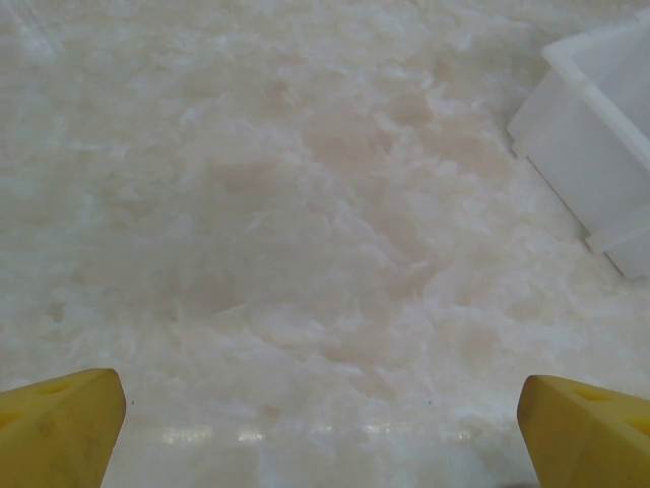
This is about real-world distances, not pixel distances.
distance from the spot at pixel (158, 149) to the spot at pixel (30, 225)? 0.100 m
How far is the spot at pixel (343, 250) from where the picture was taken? 0.279 m
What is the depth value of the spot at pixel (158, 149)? 0.298 m
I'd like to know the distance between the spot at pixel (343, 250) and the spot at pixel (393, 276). 0.038 m
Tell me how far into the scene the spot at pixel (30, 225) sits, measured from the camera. 0.268 m
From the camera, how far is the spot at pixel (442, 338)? 0.261 m
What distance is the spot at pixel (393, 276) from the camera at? 0.275 m
